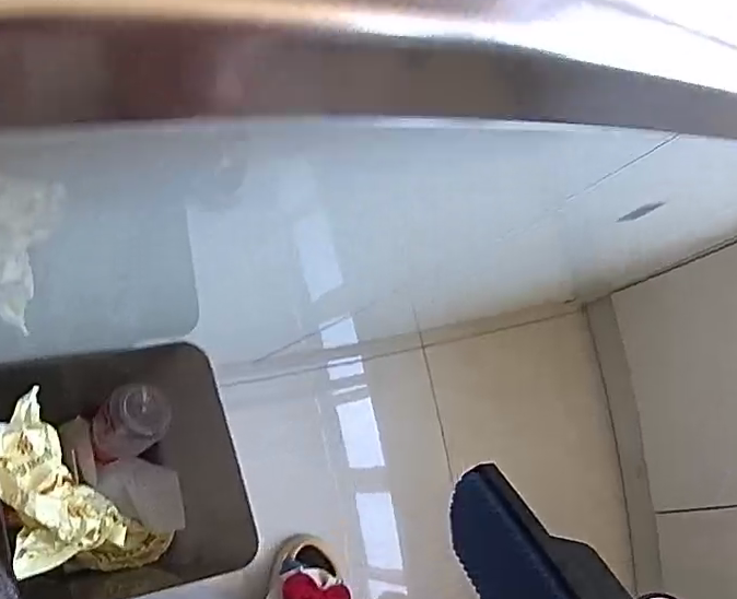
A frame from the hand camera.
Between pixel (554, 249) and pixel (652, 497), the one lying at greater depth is pixel (652, 497).
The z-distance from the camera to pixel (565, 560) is 8 cm.
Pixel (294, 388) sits 99 cm from the camera.
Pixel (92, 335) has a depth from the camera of 44 cm.
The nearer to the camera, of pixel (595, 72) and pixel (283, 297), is pixel (595, 72).
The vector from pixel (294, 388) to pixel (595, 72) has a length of 85 cm.
